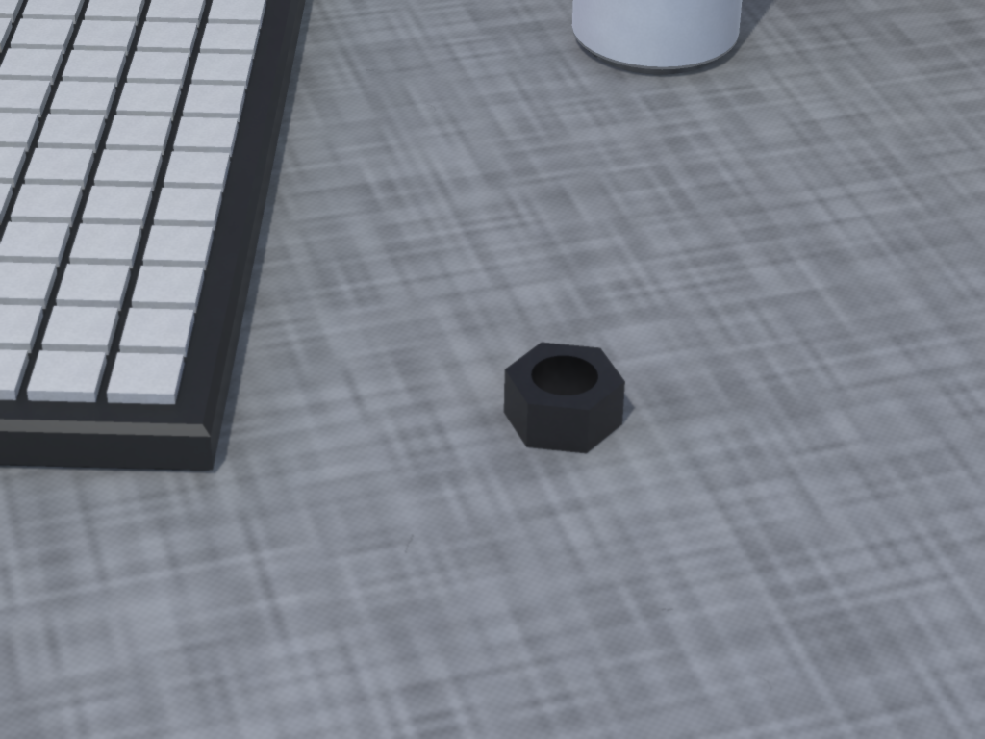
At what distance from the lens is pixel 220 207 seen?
23.40 inches

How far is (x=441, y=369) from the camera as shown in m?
0.560

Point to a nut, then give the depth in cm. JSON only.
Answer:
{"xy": [564, 397], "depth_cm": 52.9}

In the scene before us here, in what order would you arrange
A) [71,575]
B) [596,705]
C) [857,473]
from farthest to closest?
[857,473] > [71,575] > [596,705]

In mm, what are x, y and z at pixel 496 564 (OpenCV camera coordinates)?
(1, 44, 501)

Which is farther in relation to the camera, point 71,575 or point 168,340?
point 168,340

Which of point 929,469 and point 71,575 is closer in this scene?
point 71,575

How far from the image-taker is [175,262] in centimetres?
56.8

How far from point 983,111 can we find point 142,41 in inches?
10.07

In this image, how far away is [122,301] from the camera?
557 mm

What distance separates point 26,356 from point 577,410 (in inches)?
5.29

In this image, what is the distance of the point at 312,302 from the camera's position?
0.583 m

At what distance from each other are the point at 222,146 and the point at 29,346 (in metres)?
0.102

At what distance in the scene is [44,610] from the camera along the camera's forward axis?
1.595 ft

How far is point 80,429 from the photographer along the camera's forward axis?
518 mm

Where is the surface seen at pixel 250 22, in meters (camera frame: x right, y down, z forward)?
(-0.074, -0.106, 0.675)

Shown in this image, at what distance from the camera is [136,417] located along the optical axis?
520 millimetres
